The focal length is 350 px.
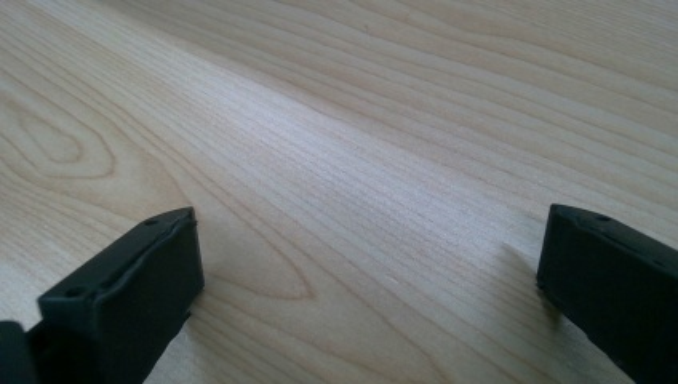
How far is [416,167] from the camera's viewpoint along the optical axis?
11.4cm

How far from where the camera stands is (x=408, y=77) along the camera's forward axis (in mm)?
132

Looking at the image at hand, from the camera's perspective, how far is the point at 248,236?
0.103 m

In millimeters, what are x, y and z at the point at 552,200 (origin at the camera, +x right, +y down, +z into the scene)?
(68, 2, 109)

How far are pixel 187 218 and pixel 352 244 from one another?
46 mm

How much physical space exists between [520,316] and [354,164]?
6.5cm

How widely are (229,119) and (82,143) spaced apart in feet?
0.165

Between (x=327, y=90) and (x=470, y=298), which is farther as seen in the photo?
(x=327, y=90)

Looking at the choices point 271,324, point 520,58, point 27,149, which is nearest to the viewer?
point 271,324

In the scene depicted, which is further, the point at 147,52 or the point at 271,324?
the point at 147,52

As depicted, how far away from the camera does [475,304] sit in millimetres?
94

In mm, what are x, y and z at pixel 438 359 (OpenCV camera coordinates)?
(26, 43, 88)

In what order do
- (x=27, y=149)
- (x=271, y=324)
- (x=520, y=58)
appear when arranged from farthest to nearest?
1. (x=520, y=58)
2. (x=27, y=149)
3. (x=271, y=324)

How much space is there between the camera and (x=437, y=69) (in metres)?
0.134

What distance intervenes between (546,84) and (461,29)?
0.041 meters

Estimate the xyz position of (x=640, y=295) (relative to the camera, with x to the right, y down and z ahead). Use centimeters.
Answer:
(5.4, 1.8, 6.1)

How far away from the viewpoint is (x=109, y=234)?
10.3 cm

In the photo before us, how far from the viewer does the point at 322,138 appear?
0.119 meters

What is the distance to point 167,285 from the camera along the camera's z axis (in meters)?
0.069

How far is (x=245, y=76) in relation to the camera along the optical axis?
0.434 feet

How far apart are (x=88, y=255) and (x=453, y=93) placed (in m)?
0.131

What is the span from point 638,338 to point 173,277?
8.9 centimetres

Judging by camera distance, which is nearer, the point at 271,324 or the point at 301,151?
the point at 271,324
